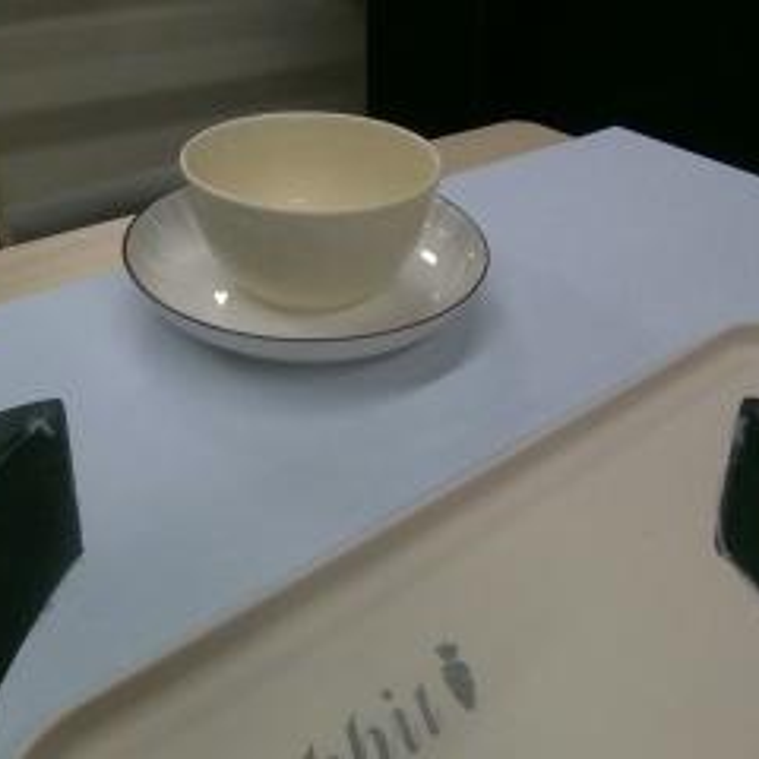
[request] What is the depth value of the white plate at <175, 270>? Report lengths in centimeters. A rough figure will do. Number only.
[reply] 35
[request] Range to the cream bowl? Report lengths in centimeters. A rough figure will do. Number only.
[reply] 37
[request] what's the real distance the cream bowl at <308, 181> to the white plate at <175, 270>
Report lengths in centimeters. A rough figure will do. Number only.
[reply] 9
[request] What gripper opening do I need for the cream bowl? Report lengths in centimeters. A rough figure will do. Number only.
[reply] 10
